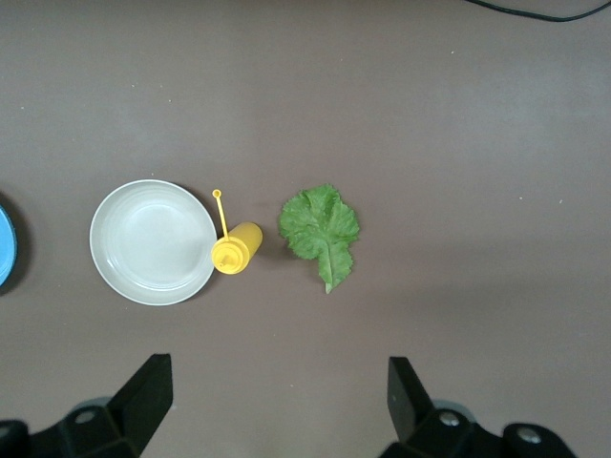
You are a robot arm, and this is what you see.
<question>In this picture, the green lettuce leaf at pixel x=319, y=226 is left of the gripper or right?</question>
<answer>right</answer>
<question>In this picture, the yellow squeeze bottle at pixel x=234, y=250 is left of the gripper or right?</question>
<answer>left</answer>
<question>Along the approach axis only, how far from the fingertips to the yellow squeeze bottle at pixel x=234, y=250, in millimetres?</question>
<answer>278 millimetres</answer>
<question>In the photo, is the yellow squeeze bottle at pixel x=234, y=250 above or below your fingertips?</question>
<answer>above</answer>
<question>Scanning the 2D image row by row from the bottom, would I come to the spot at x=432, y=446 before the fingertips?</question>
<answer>yes</answer>
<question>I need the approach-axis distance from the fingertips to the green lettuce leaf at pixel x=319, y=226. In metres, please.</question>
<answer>0.410 metres</answer>
